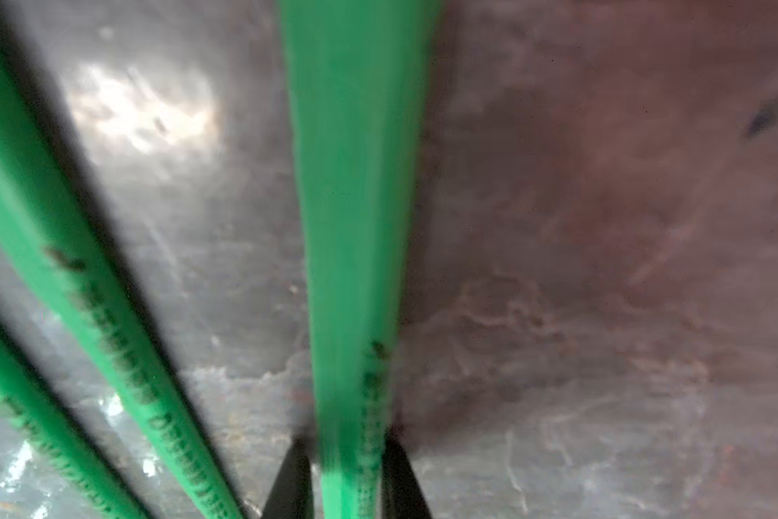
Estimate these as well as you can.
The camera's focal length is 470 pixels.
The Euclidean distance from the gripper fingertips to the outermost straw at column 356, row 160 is 7.2 cm.
